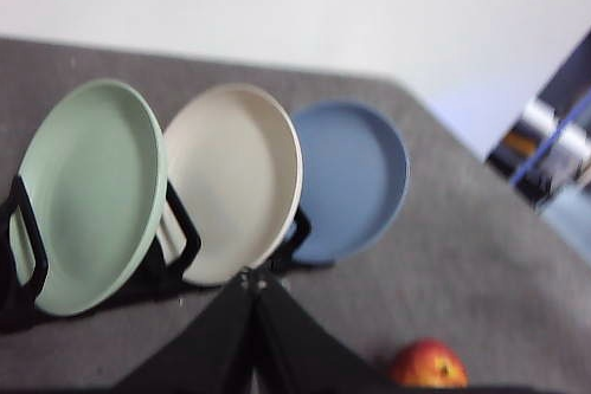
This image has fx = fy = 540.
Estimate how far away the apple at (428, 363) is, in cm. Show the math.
Actual span ≈ 6.6 cm
Edge pixels: (392, 363), (462, 363)
Span in pixels = 462 - 392 = 70 px
Distance from the camera = focal length × actual span / span in pixels = 540 × 6.6 / 70 = 50.9 cm
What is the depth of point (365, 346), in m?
0.581
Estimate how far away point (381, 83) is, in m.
1.158
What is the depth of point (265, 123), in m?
0.508
